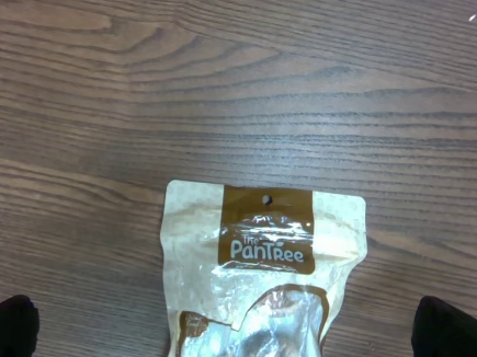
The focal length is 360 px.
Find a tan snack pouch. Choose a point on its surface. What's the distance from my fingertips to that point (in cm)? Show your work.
Where the fingertips would meet: at (217, 316), depth ~ 9.5 cm
Tan snack pouch: at (264, 244), depth ~ 26.0 cm
Forward = object depth - fingertip depth = 26.0 - 9.5 = 16.5 cm
Right of the fingertips ~ 3.3 cm
Down from the fingertips ~ 0.6 cm
Total distance = sqrt(forward**2 + right**2 + down**2) = sqrt(16.5**2 + 3.3**2 + 0.6**2) = 16.8 cm
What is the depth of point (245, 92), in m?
0.273
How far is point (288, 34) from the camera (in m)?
0.271
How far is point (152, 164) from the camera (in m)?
0.275
